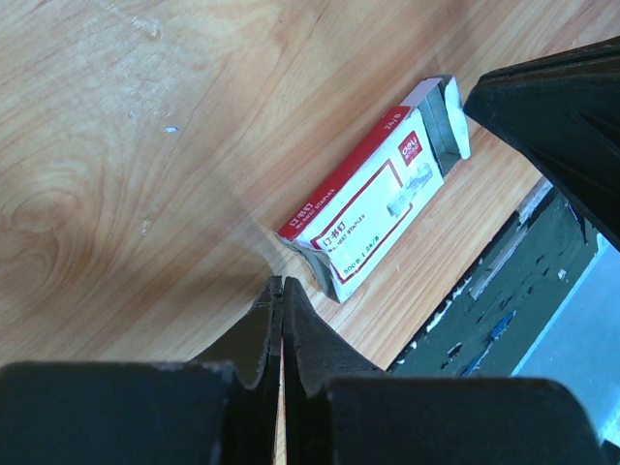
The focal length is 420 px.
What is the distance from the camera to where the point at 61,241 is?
0.10 meters

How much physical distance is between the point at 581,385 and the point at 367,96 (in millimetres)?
422

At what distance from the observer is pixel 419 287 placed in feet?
0.69

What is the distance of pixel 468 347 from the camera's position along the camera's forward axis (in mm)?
255

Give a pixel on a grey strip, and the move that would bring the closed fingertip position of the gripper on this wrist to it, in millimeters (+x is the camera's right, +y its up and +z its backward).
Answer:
(439, 121), offset (59, 61, -14)

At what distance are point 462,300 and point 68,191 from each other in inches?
8.07

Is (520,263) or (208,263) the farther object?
(520,263)

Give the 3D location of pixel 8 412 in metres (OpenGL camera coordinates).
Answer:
(-0.023, -0.014, -0.030)

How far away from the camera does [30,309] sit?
0.10 m

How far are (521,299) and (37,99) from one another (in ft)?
0.93

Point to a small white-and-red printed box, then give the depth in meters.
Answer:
(371, 198), 0.153 meters

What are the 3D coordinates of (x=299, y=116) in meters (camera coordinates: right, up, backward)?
(-0.004, 0.038, -0.138)

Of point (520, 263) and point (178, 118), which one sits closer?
point (178, 118)

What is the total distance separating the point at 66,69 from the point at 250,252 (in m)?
0.07

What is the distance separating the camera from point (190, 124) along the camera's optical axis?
0.12 metres

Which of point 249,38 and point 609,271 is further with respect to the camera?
point 609,271

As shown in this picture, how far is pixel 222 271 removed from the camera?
0.14 metres

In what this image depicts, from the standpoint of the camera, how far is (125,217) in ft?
0.37

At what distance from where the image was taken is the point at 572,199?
14.8 cm
